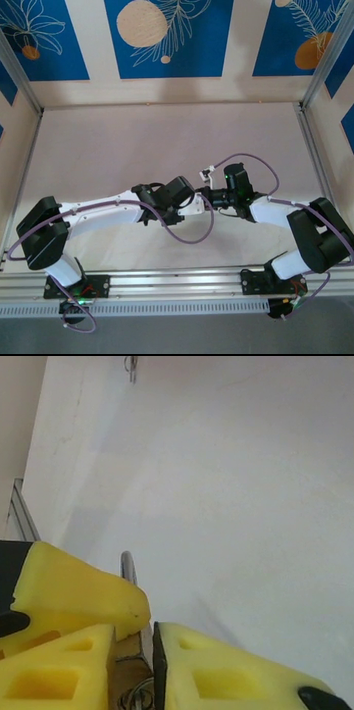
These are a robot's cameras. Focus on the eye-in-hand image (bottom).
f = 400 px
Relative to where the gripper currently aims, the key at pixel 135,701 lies 0.000m left and 0.020m down.
